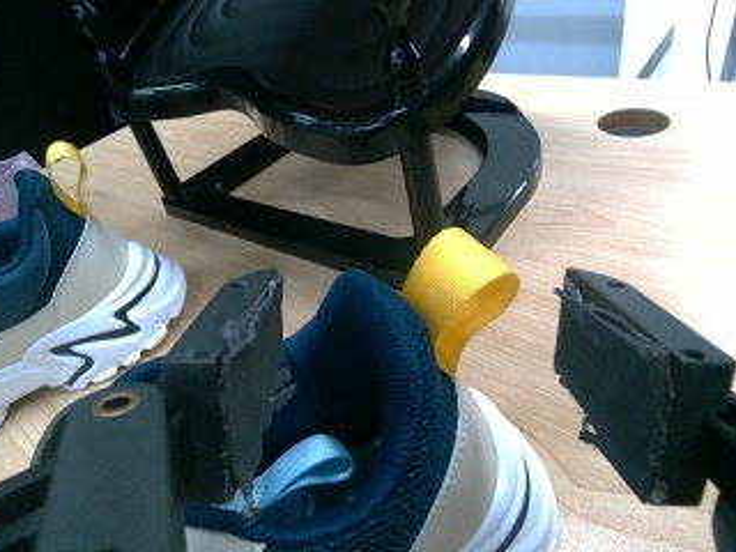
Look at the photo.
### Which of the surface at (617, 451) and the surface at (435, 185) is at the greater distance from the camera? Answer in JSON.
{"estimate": "surface at (435, 185)"}

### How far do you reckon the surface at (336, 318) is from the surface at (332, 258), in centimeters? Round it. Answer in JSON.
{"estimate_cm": 17}

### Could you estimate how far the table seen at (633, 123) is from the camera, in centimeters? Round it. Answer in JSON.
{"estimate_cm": 37}

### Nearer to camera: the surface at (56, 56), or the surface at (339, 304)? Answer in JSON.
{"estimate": "surface at (339, 304)"}

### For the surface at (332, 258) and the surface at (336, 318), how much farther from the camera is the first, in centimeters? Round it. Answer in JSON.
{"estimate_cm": 17}

